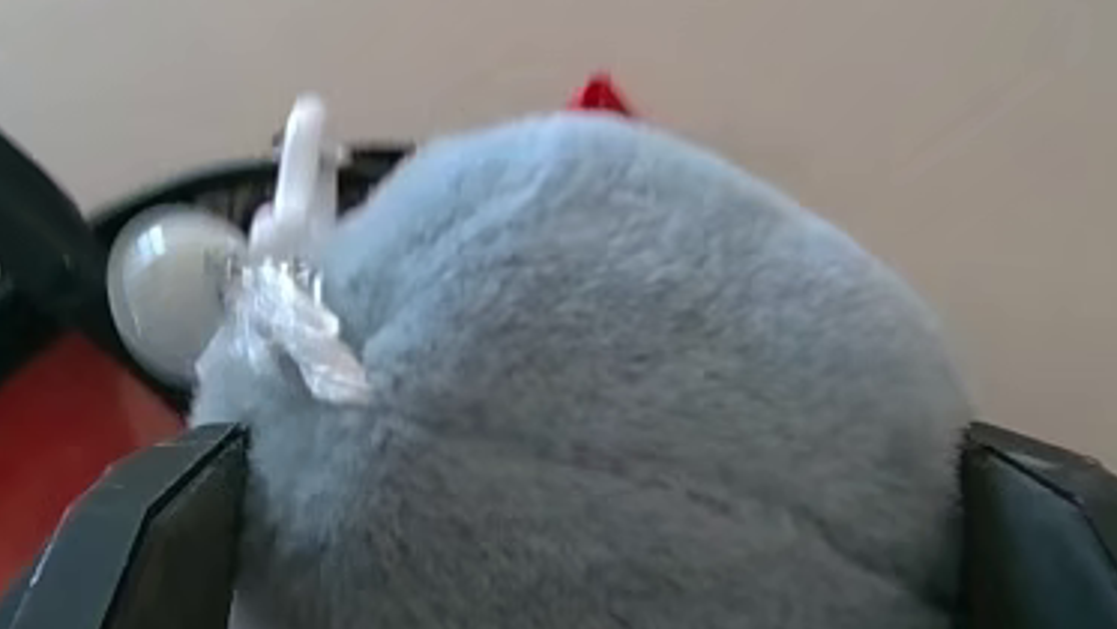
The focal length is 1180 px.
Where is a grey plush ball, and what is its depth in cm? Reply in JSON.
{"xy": [594, 606], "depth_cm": 11.1}
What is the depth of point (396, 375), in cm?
11.7
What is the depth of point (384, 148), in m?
0.213
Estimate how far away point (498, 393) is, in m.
0.114
